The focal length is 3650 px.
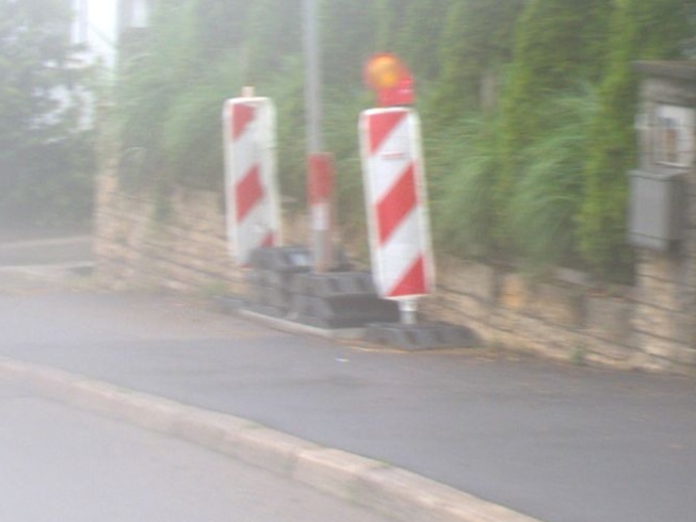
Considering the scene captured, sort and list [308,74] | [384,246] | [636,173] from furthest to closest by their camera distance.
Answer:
[308,74], [384,246], [636,173]

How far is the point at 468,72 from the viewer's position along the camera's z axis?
20.9 meters

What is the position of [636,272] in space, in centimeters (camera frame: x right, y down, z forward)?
(139, 5, 1761)

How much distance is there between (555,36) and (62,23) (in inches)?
492

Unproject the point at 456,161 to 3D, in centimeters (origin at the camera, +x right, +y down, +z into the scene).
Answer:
(61, -55, 2031)

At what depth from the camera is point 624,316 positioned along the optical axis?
1823 centimetres

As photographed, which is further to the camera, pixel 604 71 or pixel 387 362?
pixel 387 362

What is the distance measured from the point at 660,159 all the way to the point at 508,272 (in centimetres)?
186

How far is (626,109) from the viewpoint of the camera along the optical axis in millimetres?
18642

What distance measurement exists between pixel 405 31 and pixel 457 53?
1.14 meters

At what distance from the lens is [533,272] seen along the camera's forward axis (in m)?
19.2

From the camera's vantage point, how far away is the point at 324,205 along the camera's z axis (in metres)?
22.0

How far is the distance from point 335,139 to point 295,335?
1342 millimetres

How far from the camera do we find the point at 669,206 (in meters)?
17.5

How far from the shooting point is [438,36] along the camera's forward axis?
2100 centimetres

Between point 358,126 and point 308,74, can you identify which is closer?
point 358,126

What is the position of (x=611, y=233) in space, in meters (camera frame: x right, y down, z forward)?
(1.31, -0.13, 18.17)

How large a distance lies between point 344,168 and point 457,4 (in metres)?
1.24

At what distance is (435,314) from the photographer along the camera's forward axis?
1969 cm

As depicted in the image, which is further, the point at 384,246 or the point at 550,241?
the point at 384,246

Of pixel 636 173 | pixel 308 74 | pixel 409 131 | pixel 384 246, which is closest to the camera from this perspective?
pixel 636 173

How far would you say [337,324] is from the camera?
2033 centimetres

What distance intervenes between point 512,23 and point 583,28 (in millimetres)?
1126
